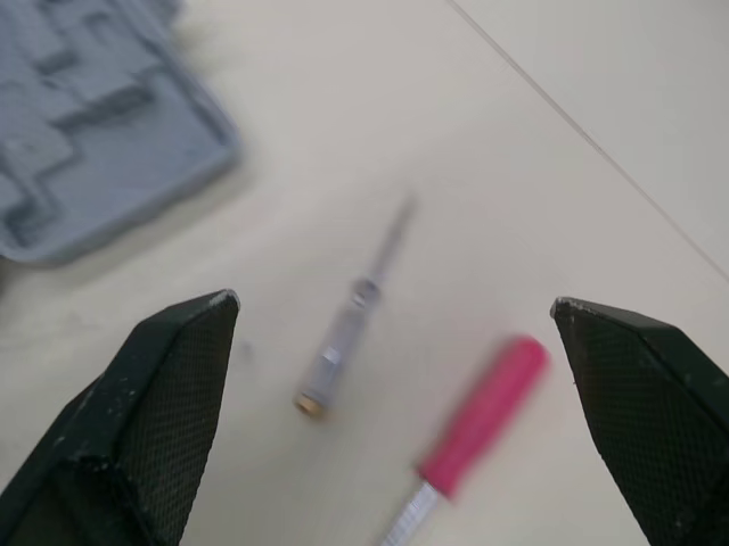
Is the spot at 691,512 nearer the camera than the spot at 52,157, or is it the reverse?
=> The spot at 691,512.
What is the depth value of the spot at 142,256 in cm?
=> 20.9 centimetres.
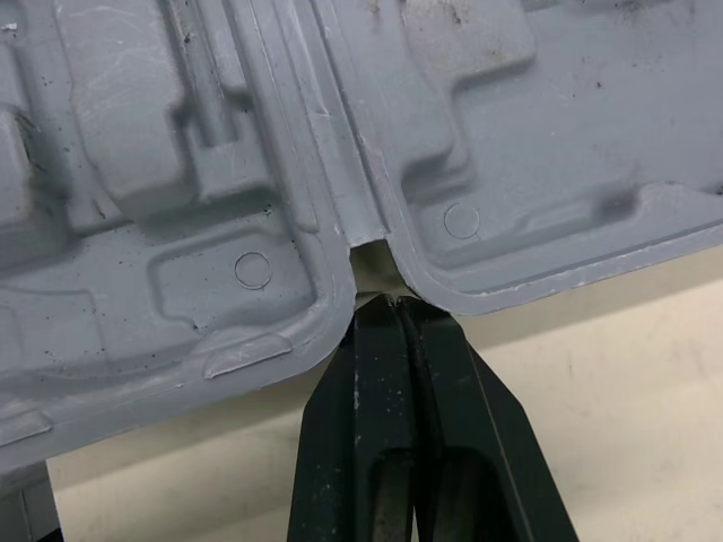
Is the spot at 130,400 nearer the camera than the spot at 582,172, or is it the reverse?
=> The spot at 130,400.
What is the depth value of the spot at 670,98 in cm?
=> 10.9 centimetres.
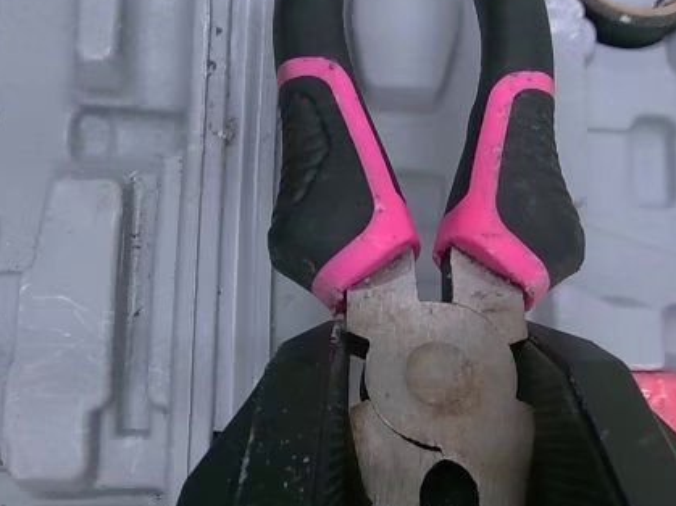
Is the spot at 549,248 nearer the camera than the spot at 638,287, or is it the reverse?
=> The spot at 549,248.
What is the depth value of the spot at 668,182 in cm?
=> 15.1 centimetres.
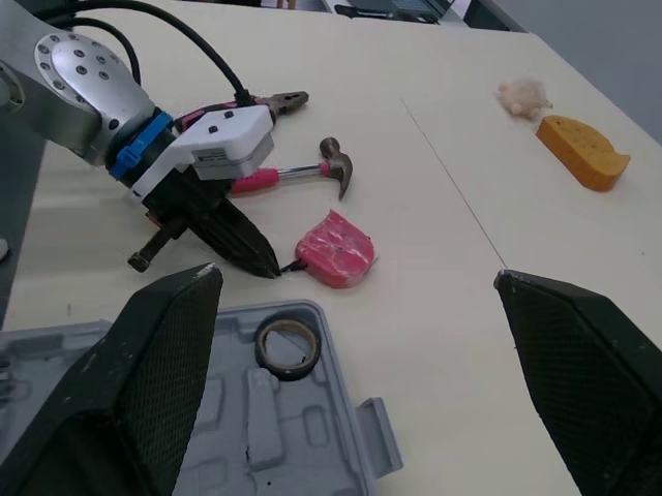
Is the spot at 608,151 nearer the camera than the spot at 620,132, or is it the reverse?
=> The spot at 608,151.
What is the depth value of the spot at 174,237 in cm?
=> 28.1 centimetres.
